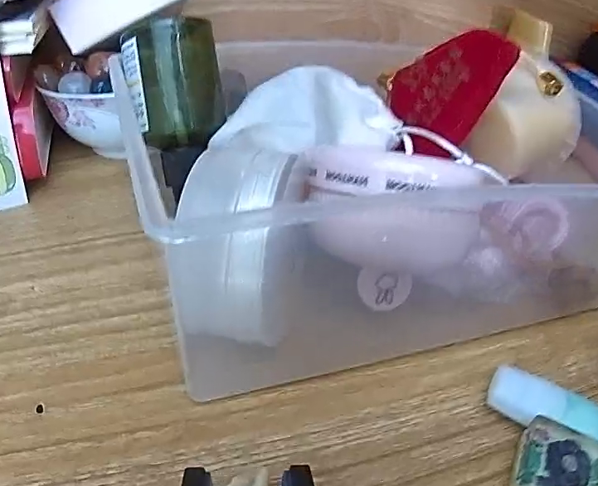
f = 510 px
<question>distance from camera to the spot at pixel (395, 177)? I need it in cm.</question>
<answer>About 15.2 centimetres</answer>
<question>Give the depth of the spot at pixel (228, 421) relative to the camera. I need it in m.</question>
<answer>About 0.155 metres</answer>
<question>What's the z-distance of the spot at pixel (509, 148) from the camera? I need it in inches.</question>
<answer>About 8.3 inches</answer>
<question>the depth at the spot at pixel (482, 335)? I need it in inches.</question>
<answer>About 7.8 inches</answer>
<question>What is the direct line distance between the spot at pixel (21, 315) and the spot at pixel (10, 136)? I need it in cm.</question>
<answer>About 9.9 centimetres</answer>
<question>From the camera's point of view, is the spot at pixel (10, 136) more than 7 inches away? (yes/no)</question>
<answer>Yes</answer>
